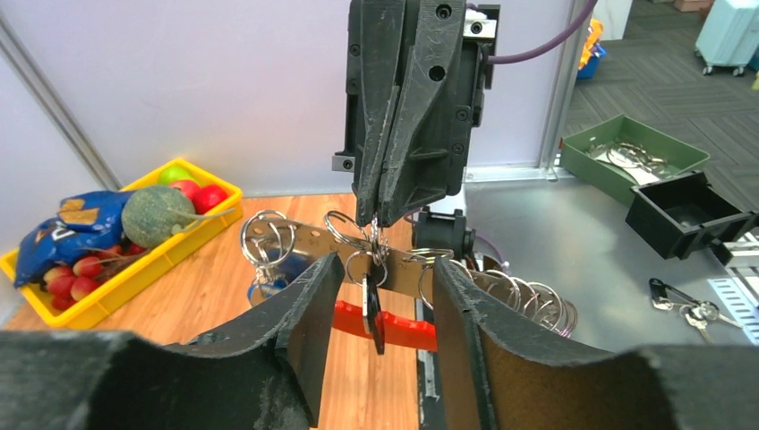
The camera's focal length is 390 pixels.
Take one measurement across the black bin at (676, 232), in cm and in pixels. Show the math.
Physical size: about 13.7 cm
Edges: (680, 175), (700, 249)
Apparent size = sqrt((700 - 680)^2 + (249 - 175)^2) = 77 px
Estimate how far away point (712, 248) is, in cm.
65.3
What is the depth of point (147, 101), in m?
0.79
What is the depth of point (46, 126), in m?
0.78
